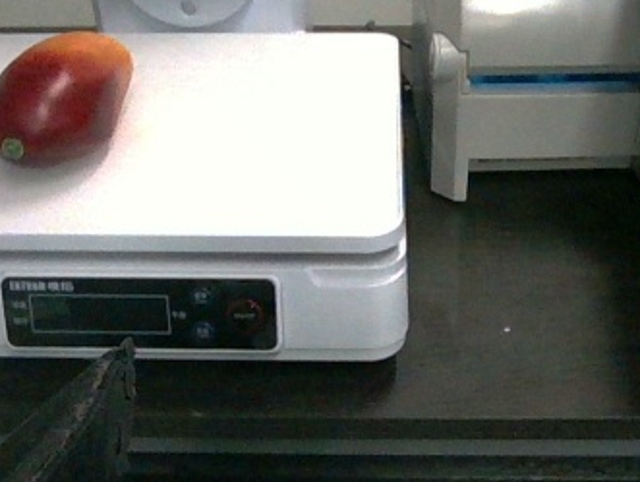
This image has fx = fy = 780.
The depth gap between the point at <84, 326> and the farther point at <362, 60> is 16 centimeters.
Looking through the camera, the point at <333, 455> is about 40 centimeters away.
Measured from the camera, the point at <184, 14> is 66 centimeters away.
Of the point at <29, 291> and the point at <553, 260>, the one with the larger depth is the point at <553, 260>.
Measured from the camera, the point at <582, 84> is 50 centimeters away.
The actual distance between the point at <362, 60> and the point at <582, 84> is close to 15 centimeters.
